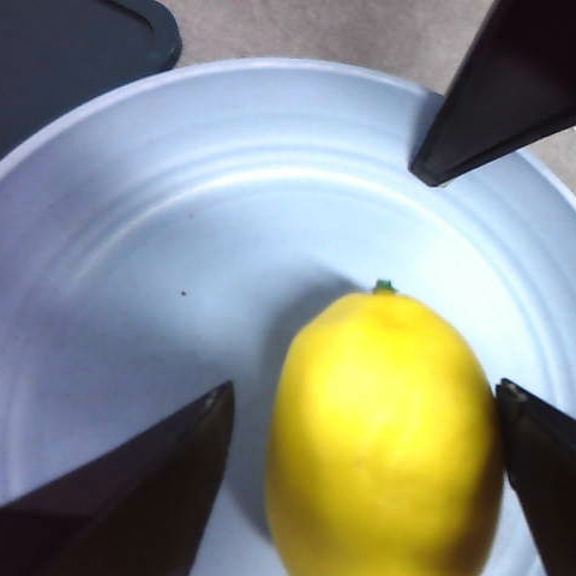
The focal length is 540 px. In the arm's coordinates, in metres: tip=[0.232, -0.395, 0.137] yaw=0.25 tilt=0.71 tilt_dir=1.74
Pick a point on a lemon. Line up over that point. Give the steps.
Lemon: pixel (383, 486)
Where the gripper would land: (371, 419)
Gap right in the picture ≈ 0.002 m
Gap up in the picture ≈ -0.014 m
Picture right, in the arm's axes = (cos(yaw), sin(yaw)) = (cos(0.25), sin(0.25)) = (0.969, 0.247)
Picture up, in the arm's axes = (-sin(yaw), cos(yaw)) = (-0.247, 0.969)
Move = gap right * picture right + gap up * picture up = 0.002 * (0.969, 0.247) + (-0.014) * (-0.247, 0.969) = (0.005, -0.013) m
Target = tip + move = (0.232, -0.395) + (0.005, -0.013) = (0.237, -0.408) m
Distance to move = sqrt(0.005^2 + (-0.013)^2) = 0.014 m
Already lined up (within 0.02 m)? 0.014 < 0.02, so yes
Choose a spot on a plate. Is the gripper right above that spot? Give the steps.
Plate: pixel (135, 183)
Where the gripper would land: (371, 419)
Gap right in the picture ≈ -0.076 m
Gap up in the picture ≈ 0.082 m
Picture right, in the arm's axes = (cos(yaw), sin(yaw)) = (cos(0.25), sin(0.25)) = (0.969, 0.247)
Picture up, in the arm's axes = (-sin(yaw), cos(yaw)) = (-0.247, 0.969)
Move = gap right * picture right + gap up * picture up = -0.076 * (0.969, 0.247) + 0.082 * (-0.247, 0.969) = (-0.094, 0.061) m
Target = tip + move = (0.232, -0.395) + (-0.094, 0.061) = (0.138, -0.334) m
Distance to move = sqrt((-0.094)^2 + 0.061^2) = 0.112 m
Lined up (within 0.02 m)? 0.112 >= 0.02, so no
